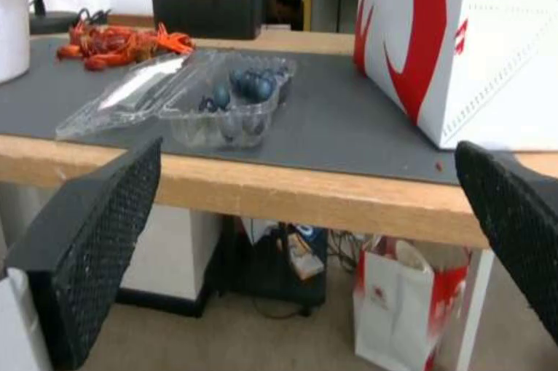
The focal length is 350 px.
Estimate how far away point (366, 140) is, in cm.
34.2
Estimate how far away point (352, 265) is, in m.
1.420
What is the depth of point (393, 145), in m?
0.330
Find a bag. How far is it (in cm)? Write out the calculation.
Position in the image: (411, 285)
Endpoints: (353, 298), (451, 313)
Apparent size = √((451 − 353)² + (313 − 298)²) = 99 px
Actual size ≈ 27.5 cm
Depth = focal length × actual size / apparent size = 350 × 27.5 / 99 = 97.2 cm
